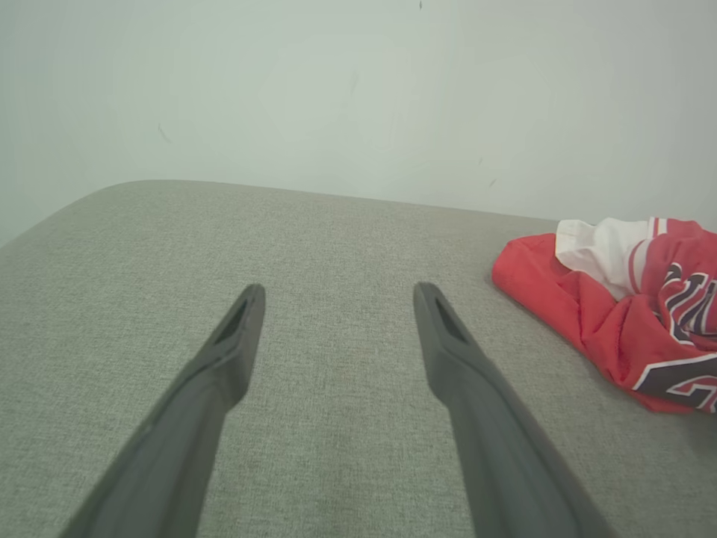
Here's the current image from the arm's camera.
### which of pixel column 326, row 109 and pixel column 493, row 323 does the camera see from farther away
pixel column 326, row 109

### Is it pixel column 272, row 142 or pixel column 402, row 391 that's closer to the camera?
pixel column 402, row 391

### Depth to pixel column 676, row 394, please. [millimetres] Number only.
227

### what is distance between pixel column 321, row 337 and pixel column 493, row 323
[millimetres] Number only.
135

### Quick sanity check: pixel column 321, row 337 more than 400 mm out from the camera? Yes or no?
No.

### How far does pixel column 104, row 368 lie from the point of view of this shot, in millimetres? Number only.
213

